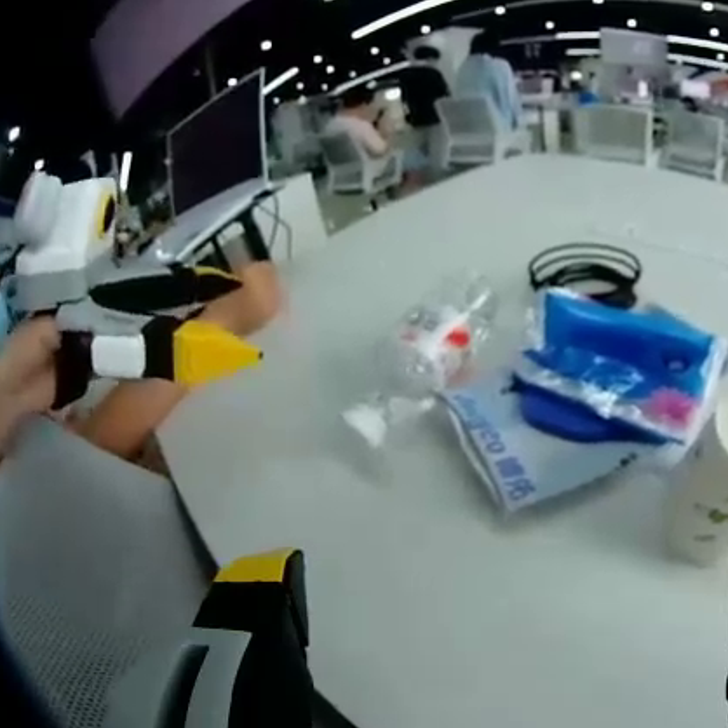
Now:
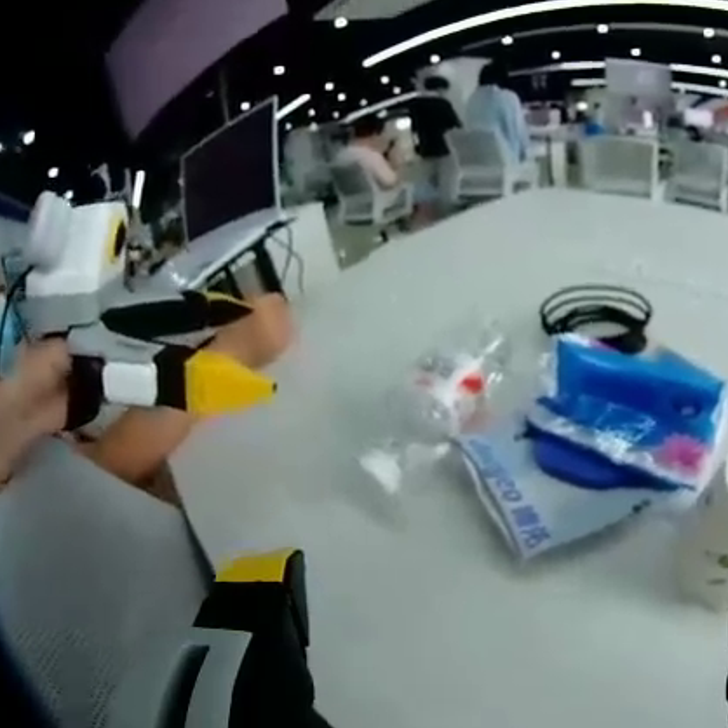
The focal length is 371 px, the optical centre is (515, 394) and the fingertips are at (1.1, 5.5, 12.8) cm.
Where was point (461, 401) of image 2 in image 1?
[447, 356]
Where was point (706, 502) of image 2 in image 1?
[695, 455]
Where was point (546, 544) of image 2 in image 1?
[532, 497]
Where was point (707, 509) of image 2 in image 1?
[697, 462]
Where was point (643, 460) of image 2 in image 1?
[631, 413]
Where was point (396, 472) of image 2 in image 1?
[380, 426]
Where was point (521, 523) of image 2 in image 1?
[505, 474]
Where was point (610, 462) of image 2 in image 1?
[597, 415]
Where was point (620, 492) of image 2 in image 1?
[608, 445]
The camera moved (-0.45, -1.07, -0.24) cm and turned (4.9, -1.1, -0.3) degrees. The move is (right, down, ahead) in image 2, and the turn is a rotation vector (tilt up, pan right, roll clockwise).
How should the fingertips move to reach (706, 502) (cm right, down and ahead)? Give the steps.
Match in image 1: (695, 455)
Lens distortion: too large to triangulate
Depth ≈ 15.9 cm
Right of the camera ≈ 9.3 cm
Down from the camera ≈ 5.3 cm
Offset = (right, down, depth) - fingertips = (9.3, 5.3, 15.9) - (1.1, 5.5, 12.8) = (8.2, -0.2, 3.1) cm
Is that point where the fingertips would close? no
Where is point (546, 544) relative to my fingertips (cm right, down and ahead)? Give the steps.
Match in image 1: (532, 497)
Lens distortion: too large to triangulate
Depth ≈ 19.5 cm
Right of the camera ≈ 1.7 cm
Down from the camera ≈ 8.4 cm
Offset = (right, down, depth) - fingertips = (1.7, 8.4, 19.5) - (1.1, 5.5, 12.8) = (0.6, 2.9, 6.7) cm
Is that point where the fingertips would close? no
